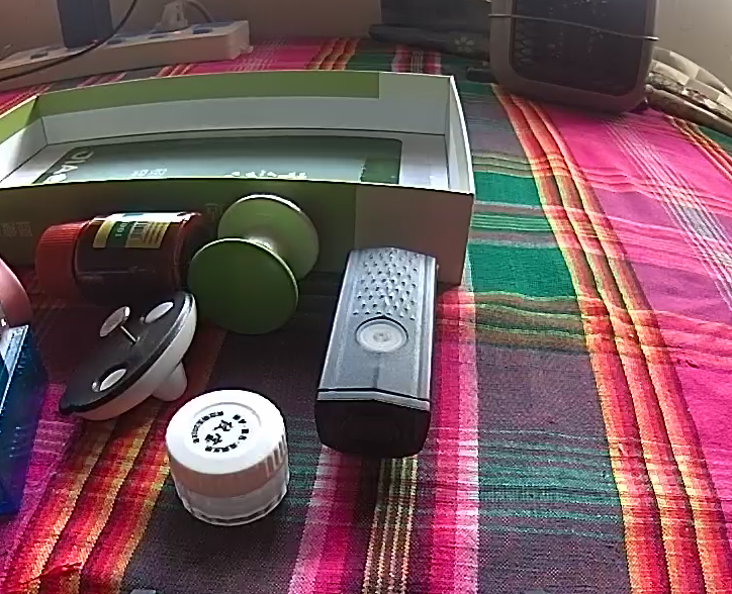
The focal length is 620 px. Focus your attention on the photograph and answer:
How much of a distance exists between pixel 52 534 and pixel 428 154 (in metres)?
0.24

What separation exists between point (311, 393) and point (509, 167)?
194 mm

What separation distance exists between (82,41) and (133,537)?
0.55 metres

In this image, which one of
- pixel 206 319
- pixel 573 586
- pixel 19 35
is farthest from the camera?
pixel 19 35

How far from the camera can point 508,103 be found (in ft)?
1.38

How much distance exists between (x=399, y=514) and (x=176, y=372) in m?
0.07

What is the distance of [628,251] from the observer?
0.24m

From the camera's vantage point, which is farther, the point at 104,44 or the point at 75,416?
the point at 104,44

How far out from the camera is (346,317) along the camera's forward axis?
0.16 meters

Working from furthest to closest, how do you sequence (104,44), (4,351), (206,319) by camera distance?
(104,44) > (206,319) > (4,351)

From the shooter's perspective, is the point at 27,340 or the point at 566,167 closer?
the point at 27,340

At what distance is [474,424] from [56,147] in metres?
0.30

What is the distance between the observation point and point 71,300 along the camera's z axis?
0.20 metres

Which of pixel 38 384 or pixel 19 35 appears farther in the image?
pixel 19 35

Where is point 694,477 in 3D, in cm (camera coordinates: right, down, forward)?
(9.0, 4.4, 14.7)

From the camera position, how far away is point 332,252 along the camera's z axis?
211 mm

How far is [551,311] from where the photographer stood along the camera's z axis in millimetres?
204

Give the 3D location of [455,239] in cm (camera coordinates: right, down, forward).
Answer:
(2.9, -1.9, 20.5)

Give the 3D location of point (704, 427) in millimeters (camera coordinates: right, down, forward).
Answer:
(101, 33, 162)

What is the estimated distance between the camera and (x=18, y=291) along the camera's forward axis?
0.18m

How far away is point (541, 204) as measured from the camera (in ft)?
0.90

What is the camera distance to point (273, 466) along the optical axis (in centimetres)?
12.8

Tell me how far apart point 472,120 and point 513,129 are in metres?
0.03
